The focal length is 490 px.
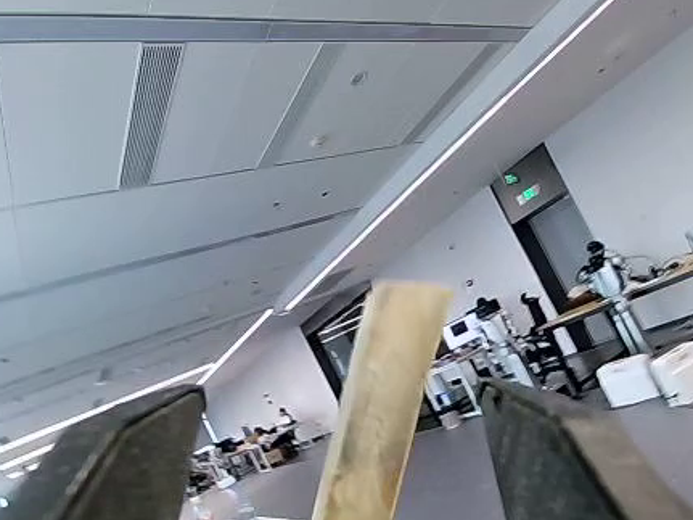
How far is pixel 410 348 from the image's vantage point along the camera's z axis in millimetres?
98

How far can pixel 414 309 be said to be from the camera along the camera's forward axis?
3.97 inches

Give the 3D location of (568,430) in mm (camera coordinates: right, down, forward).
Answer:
(32, 24, 67)

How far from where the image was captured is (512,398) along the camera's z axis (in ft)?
0.30

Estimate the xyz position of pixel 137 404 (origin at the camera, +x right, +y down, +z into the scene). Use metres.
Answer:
(-0.035, 0.024, 0.079)

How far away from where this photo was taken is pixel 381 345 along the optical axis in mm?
102

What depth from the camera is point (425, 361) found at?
0.10 metres

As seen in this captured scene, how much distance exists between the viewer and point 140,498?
69mm

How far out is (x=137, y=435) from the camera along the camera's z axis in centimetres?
7.0

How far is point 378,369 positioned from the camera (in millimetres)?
101

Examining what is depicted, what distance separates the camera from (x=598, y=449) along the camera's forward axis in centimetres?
6.3

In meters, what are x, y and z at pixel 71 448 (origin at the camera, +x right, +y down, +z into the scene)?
(-0.038, 0.026, 0.066)
